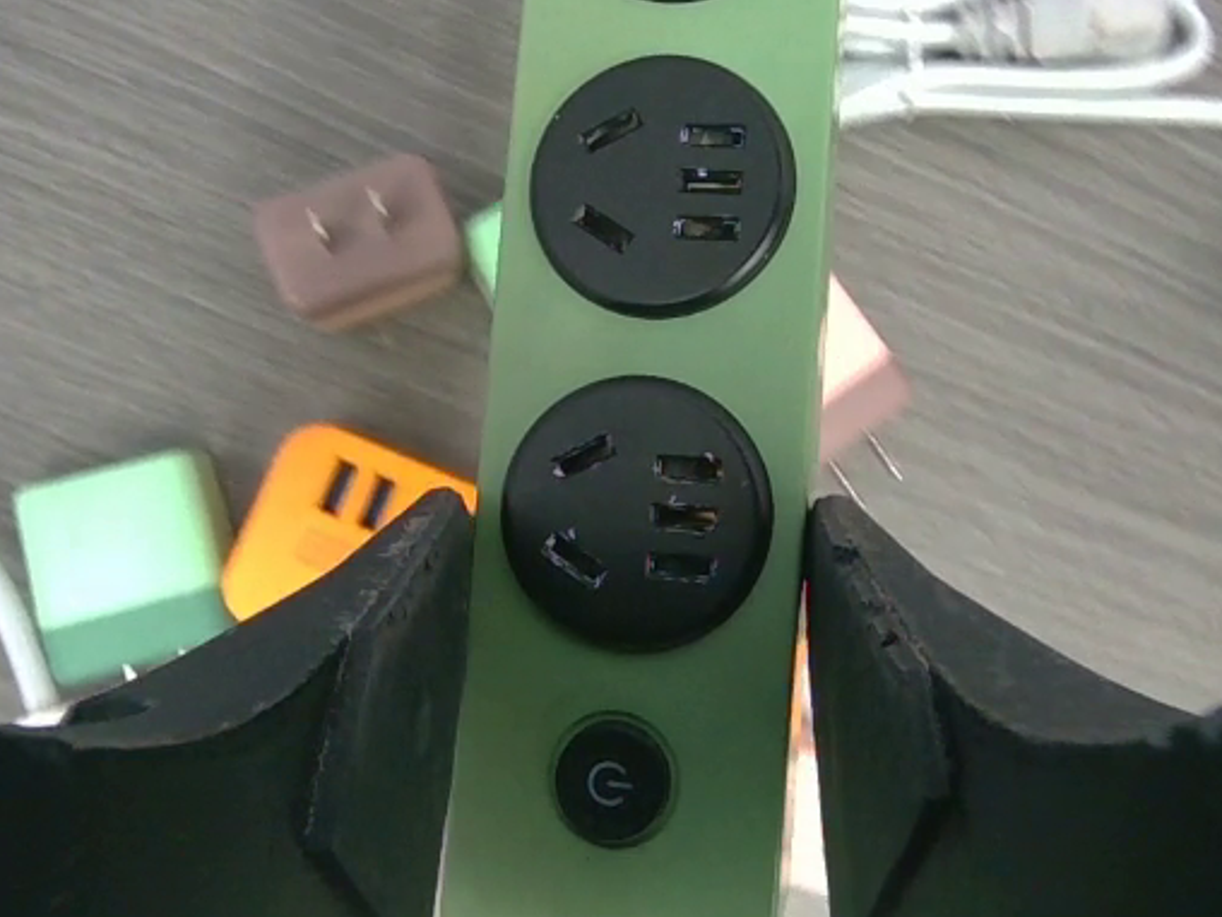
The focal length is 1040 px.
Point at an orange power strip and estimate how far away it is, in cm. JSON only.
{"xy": [337, 489], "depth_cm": 23.5}
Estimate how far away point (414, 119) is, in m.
0.273
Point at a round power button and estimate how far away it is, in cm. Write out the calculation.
Location: (614, 778)
Opposite edges: (613, 718), (613, 845)
Span in the image = 845 - 718 = 127 px
Real span ≈ 1.6 cm
Depth = focal length * real span / span in the image = 1040 * 1.6 / 127 = 13.1 cm
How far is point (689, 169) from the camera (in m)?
0.134
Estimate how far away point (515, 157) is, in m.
0.142
